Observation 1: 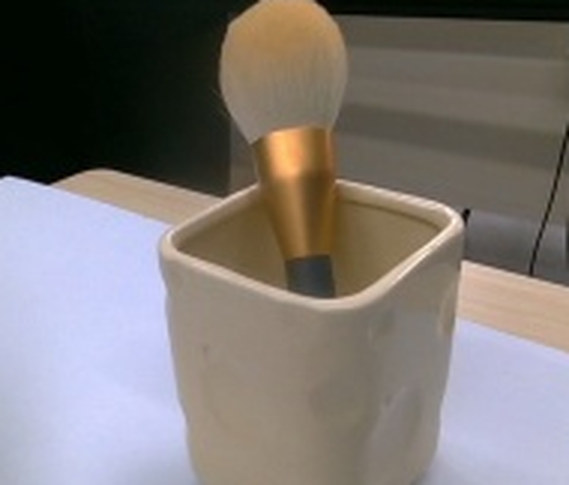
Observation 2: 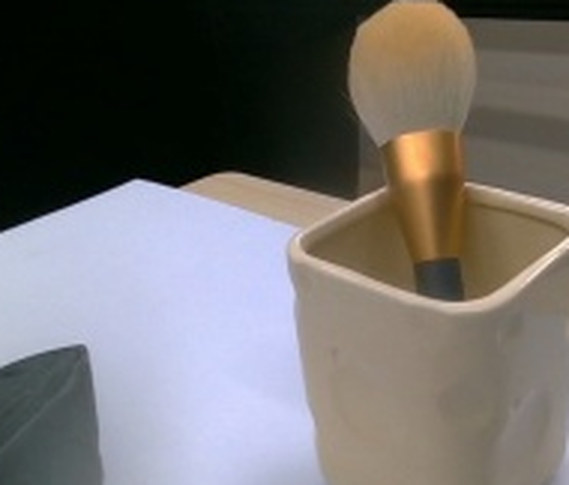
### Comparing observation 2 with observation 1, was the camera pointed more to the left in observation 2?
yes

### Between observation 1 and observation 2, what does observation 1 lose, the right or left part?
left

